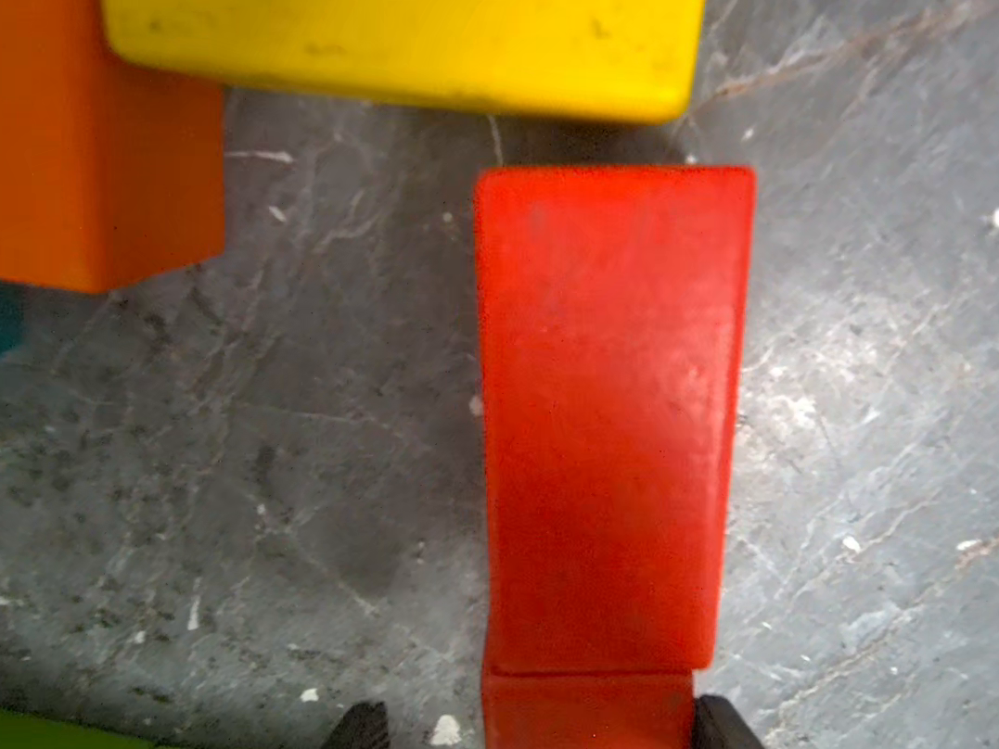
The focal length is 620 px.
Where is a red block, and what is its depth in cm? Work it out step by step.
Location: (607, 250)
Edge pixels: (615, 168), (615, 672)
Size in the image = 672 - 168 = 504 px
True size ≈ 5.8 cm
Depth = focal length · true size / size in the image = 620 · 5.8 / 504 = 7.1 cm
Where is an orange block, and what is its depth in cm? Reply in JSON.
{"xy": [588, 737], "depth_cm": 8.4}
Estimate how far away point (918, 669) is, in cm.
11.8
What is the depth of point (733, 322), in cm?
6.8
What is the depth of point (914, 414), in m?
0.102
